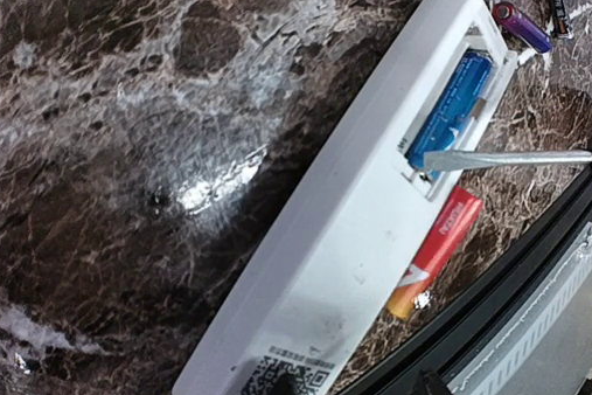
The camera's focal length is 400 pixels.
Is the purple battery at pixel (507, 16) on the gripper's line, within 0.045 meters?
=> No.
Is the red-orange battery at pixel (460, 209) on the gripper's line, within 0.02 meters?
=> No.
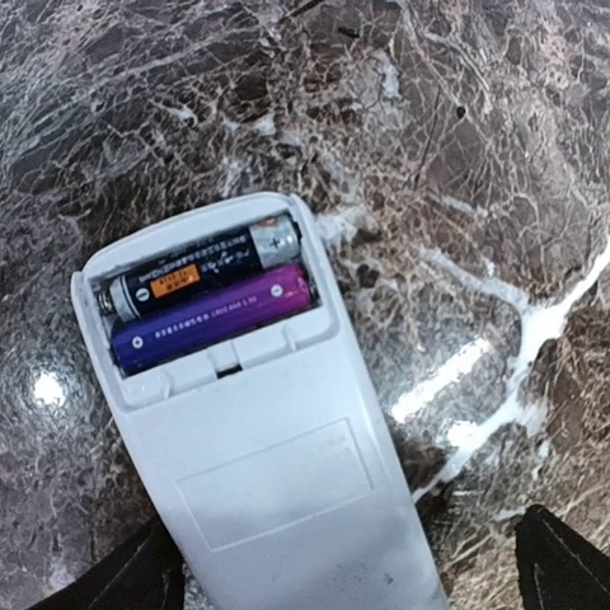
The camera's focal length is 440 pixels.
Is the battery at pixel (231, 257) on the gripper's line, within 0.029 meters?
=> No.
